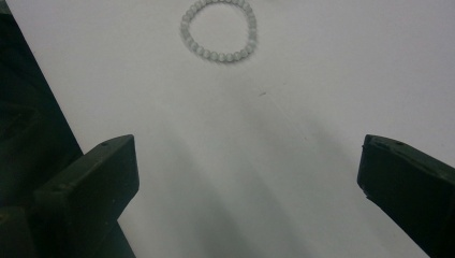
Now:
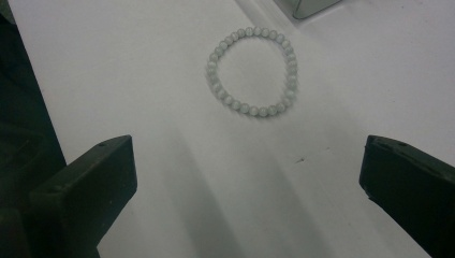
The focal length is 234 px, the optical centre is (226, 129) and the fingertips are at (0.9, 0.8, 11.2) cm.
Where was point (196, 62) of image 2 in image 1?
[171, 24]
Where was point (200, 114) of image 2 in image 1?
[176, 63]
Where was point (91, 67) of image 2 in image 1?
[78, 32]
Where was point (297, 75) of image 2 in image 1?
[257, 29]
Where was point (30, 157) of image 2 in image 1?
[23, 129]
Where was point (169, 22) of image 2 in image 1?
out of view
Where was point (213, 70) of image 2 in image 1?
[185, 28]
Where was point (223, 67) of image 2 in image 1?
[194, 26]
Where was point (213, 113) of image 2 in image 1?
[187, 61]
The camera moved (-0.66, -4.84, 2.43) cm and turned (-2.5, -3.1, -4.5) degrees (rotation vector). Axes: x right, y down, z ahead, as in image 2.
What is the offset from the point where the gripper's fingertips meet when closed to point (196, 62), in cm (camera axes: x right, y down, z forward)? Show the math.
Same point in image 1: (171, 24)
Lens distortion: small
Without the rotation = (171, 24) rotated by (2.5, 3.1, 4.5) degrees = (192, 9)
Disparity in y = 9 - 62 = -53 px
Pixels from centre = 9 - 129 = -120 px
Depth = (focal length × move down - pixels from centre × move ahead) / disparity = (234 × (-4.84) - (-120) × 2.43) / (-53) = (-1132.56 - (-291.6)) / (-53) = -840.96 / (-53) = 15.9 cm
Right of the camera = (x - centre x) × depth / focal length = (196 - 226) × 15.9 / 234 = -2.0 cm
Down from the camera = (y - centre y) × depth / focal length = (62 - 129) × 15.9 / 234 = -4.6 cm
Offset = (right, down, depth) - fingertips = (-2.0, -4.6, 15.9) - (0.9, 0.8, 11.2) = (-2.9, -5.4, 4.7) cm
If I closed now, would that point be between the fingertips? no
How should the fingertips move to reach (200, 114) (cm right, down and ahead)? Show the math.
Same point in image 1: (176, 63)
Lens distortion: small
Without the rotation = (176, 63) rotated by (2.5, 3.1, 4.5) degrees = (194, 49)
Disparity in y = 49 - 114 = -65 px
Pixels from centre = 49 - 129 = -80 px
Depth = (focal length × move down - pixels from centre × move ahead) / disparity = (234 × (-4.84) - (-80) × 2.43) / (-65) = (-1132.56 - (-194.4)) / (-65) = -938.16 / (-65) = 14.4 cm
Right of the camera = (x - centre x) × depth / focal length = (200 - 226) × 14.4 / 234 = -1.6 cm
Down from the camera = (y - centre y) × depth / focal length = (114 - 129) × 14.4 / 234 = -0.9 cm
Offset = (right, down, depth) - fingertips = (-1.6, -0.9, 14.4) - (0.9, 0.8, 11.2) = (-2.5, -1.7, 3.2) cm
If I closed now, would that point be between the fingertips? no
